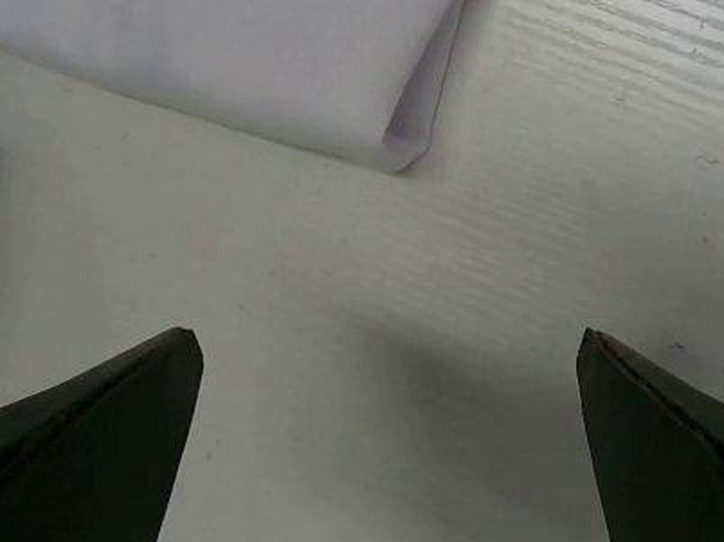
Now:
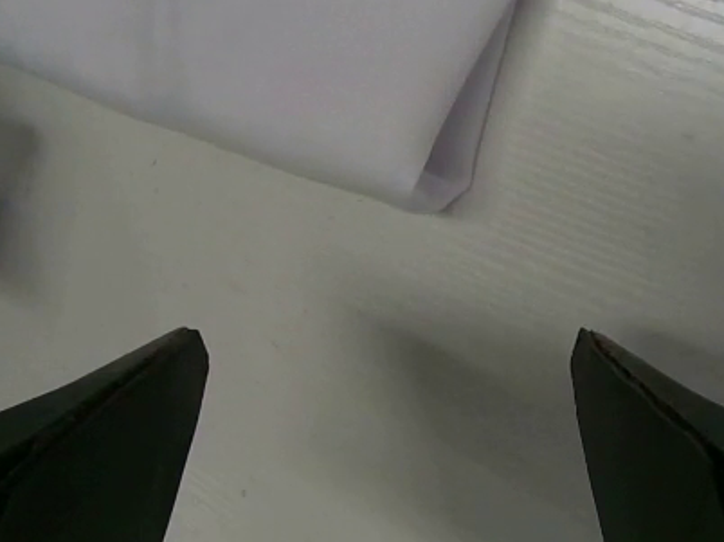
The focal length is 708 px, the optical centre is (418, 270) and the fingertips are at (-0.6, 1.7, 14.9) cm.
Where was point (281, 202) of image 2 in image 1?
[252, 168]
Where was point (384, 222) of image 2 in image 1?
[349, 189]
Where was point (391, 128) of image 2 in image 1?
[357, 92]
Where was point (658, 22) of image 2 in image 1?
out of view
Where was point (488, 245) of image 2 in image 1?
[447, 209]
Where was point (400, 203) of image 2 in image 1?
[365, 160]
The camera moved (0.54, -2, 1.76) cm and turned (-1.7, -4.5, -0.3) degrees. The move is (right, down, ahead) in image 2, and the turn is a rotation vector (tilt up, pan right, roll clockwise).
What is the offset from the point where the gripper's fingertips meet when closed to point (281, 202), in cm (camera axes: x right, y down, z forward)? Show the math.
Same point in image 1: (252, 168)
Lens distortion: small
Without the rotation = (252, 168) rotated by (1.7, 4.5, 0.3) degrees = (310, 147)
Shift in y = 147 - 202 = -55 px
Pixels from centre = 147 - 270 = -123 px
Depth = (focal length · move down - pixels from centre · move ahead) / shift = (708 · (-2) - (-123) · 1.76) / (-55) = (-1416 - (-216.48)) / (-55) = -1199.52 / (-55) = 21.8 cm
Right of the camera = (x - centre x) · depth / focal length = (281 - 418) · 21.8 / 708 = -4.2 cm
Down from the camera = (y - centre y) · depth / focal length = (202 - 270) · 21.8 / 708 = -2.1 cm
From the fingertips = (right, down, depth) - fingertips = (-4.2, -2.1, 21.8) - (-0.6, 1.7, 14.9) = (-3.6, -3.8, 6.9) cm
Would the fingertips close on that exact spot? no
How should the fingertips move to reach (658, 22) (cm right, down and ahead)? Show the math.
Same point in image 1: out of view, so can't triangulate
Depth by eye ≈ 16.8 cm
Right of the camera = (x - centre x) · depth / focal length = (658 - 418) · 16.8 / 708 = 5.7 cm
Down from the camera = (y - centre y) · depth / focal length = (22 - 270) · 16.8 / 708 = -5.9 cm
From the fingertips = (right, down, depth) - fingertips = (5.7, -5.9, 16.8) - (-0.6, 1.7, 14.9) = (6.3, -7.6, 1.9) cm
Would the fingertips close on that exact spot? no
